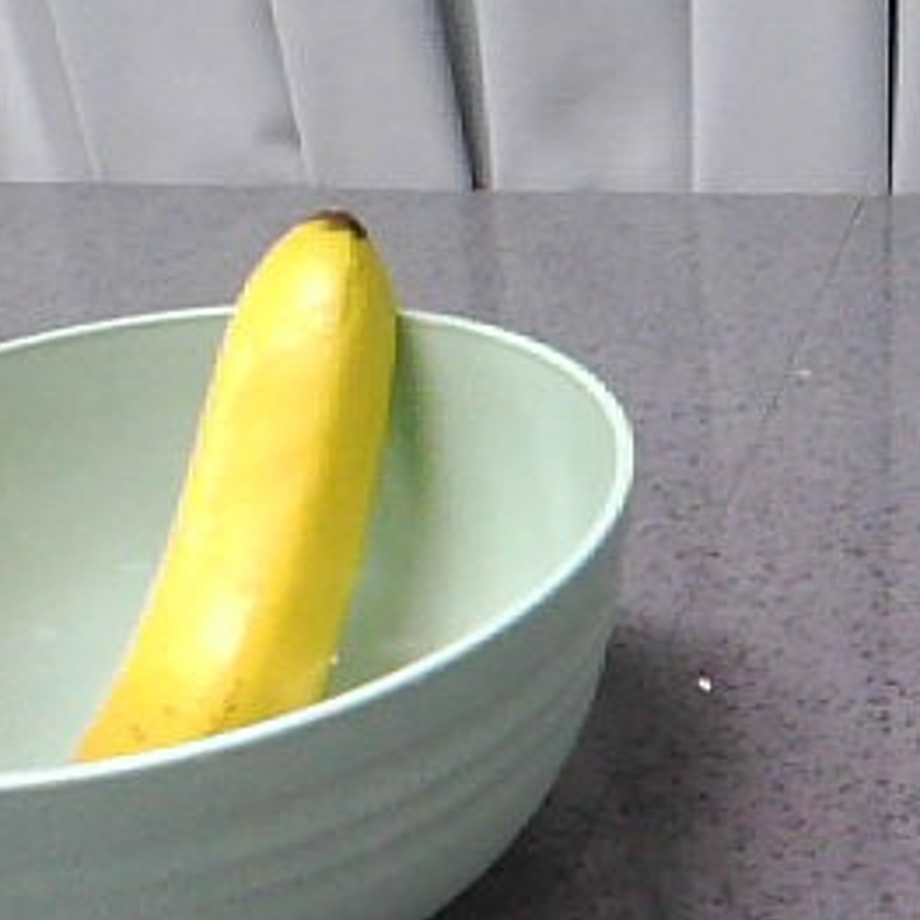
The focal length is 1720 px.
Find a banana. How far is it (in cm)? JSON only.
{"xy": [239, 627], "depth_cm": 37.1}
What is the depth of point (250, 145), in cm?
83.9
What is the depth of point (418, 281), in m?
0.723
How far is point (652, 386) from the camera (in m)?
0.614
